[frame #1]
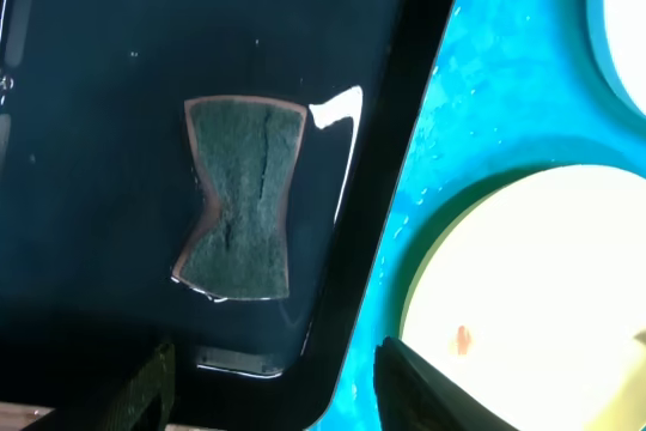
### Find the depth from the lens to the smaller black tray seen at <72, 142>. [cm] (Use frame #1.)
Around 17.9 centimetres.

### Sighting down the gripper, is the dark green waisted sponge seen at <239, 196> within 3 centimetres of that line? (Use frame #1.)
yep

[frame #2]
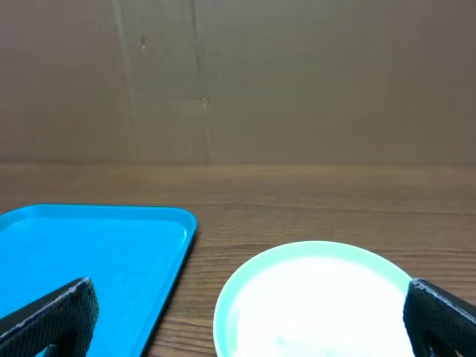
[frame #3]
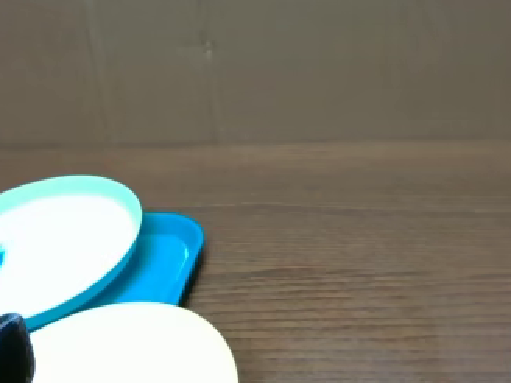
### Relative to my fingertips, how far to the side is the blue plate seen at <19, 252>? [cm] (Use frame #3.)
About 22.5 centimetres to the left.

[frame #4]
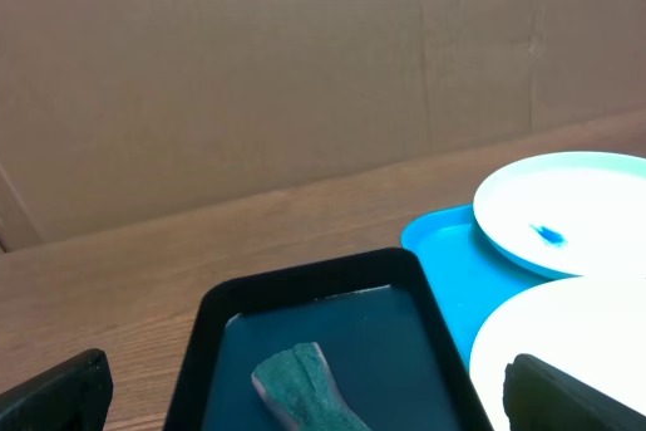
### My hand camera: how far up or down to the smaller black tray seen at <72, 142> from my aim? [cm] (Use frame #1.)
Around 2.4 centimetres up, I think.

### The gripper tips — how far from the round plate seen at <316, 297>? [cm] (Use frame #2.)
24.6 centimetres from the fingertips.

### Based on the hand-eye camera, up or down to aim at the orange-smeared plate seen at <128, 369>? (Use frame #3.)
Down in the wrist-cam view.

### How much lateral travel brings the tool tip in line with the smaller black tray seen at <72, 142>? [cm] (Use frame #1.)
Should be 9.5 centimetres to the left.

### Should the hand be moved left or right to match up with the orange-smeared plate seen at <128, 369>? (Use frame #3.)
Pretty sure it's left.

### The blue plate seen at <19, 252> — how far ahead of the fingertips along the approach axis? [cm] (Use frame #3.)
Approx. 29.6 centimetres.

